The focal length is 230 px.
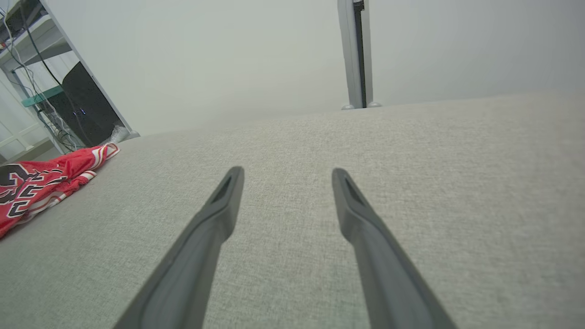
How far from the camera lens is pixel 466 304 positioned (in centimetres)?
11.8

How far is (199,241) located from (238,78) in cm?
71.0

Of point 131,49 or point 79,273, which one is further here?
point 131,49

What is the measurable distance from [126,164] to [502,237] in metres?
0.51

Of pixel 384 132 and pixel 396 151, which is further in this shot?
pixel 384 132

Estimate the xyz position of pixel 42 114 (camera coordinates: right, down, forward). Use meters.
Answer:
(-1.950, -0.372, 1.655)

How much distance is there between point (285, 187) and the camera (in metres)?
0.23

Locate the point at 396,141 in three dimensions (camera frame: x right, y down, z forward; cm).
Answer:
(11.6, -2.2, 24.7)

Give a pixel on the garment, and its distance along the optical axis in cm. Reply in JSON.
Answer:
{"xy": [41, 183], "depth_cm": 33.7}

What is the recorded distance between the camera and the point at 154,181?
1.026ft

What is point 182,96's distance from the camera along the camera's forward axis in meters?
0.82

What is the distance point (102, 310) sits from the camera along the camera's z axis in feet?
0.57

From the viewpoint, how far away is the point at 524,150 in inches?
7.63

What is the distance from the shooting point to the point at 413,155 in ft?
0.73

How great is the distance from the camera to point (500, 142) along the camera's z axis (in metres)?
0.21

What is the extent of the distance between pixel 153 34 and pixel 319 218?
0.82 metres

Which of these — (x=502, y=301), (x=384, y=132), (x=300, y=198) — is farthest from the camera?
(x=384, y=132)

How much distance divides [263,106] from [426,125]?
55.3 cm
